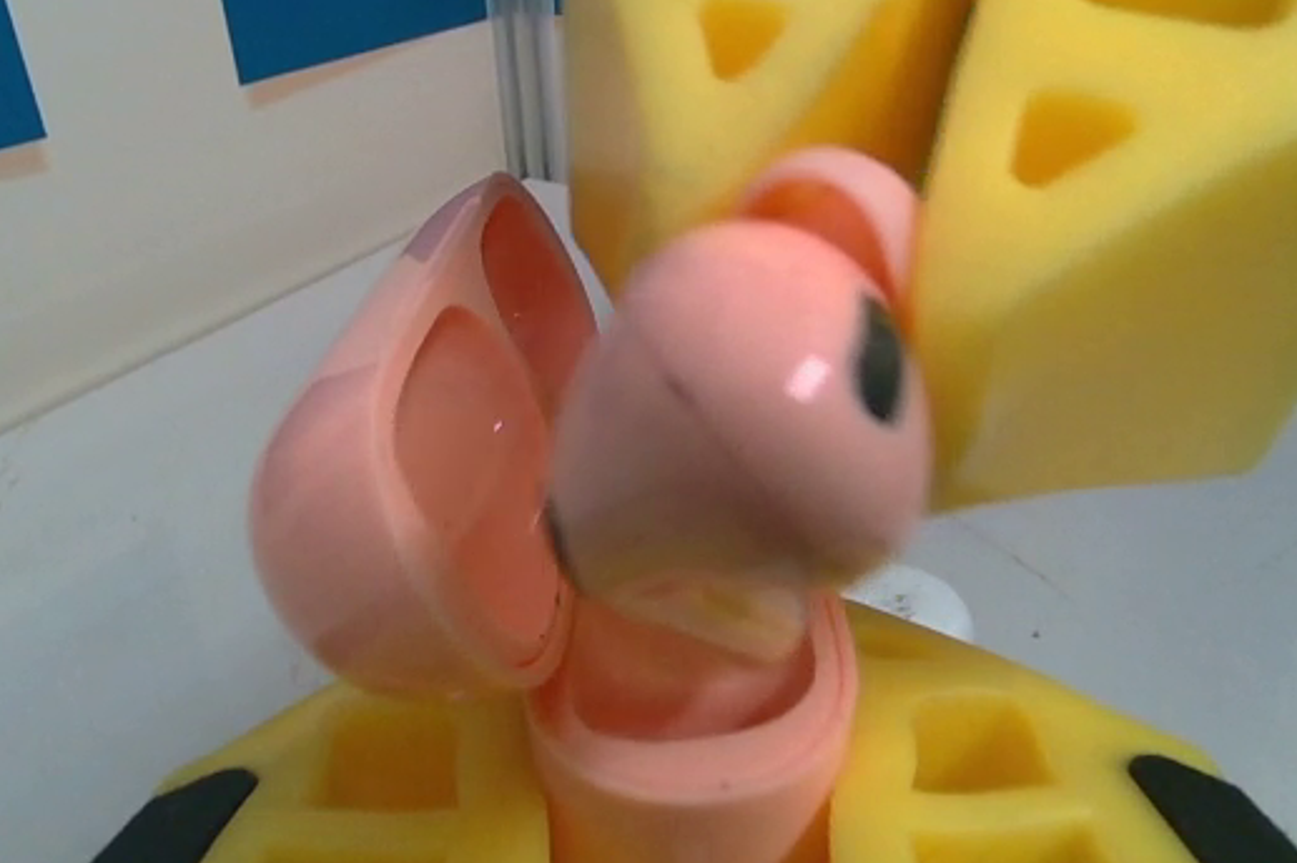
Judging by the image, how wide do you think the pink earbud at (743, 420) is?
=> about 1.5 centimeters
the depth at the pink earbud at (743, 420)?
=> about 4.0 centimeters
